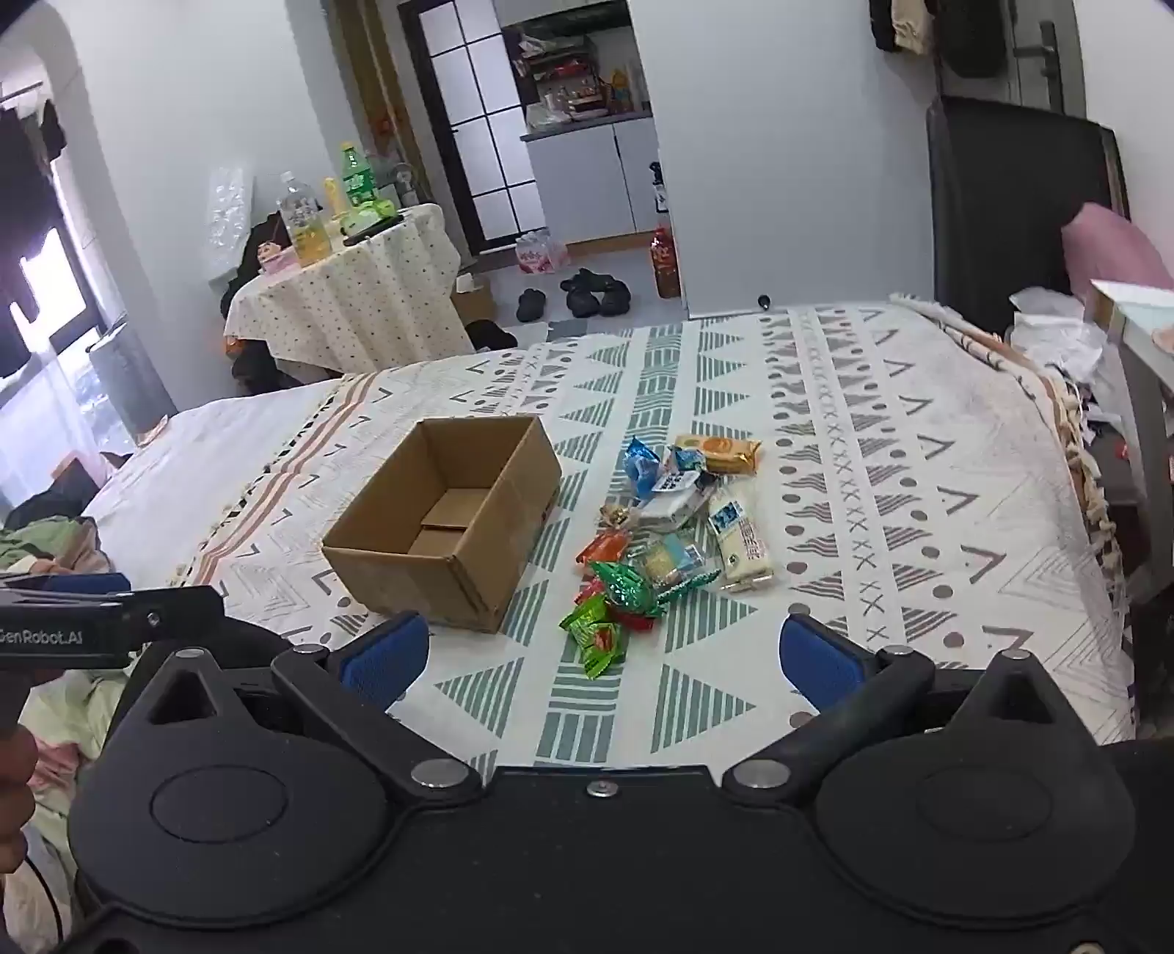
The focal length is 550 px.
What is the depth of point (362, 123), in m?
2.63
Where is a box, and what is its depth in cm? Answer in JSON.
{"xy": [438, 538], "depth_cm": 55.4}
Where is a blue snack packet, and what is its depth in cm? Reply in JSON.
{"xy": [642, 465], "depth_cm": 51.1}
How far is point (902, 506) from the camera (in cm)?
44.2
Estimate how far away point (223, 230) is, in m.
1.47
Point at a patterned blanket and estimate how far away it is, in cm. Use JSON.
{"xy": [919, 511], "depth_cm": 43.1}
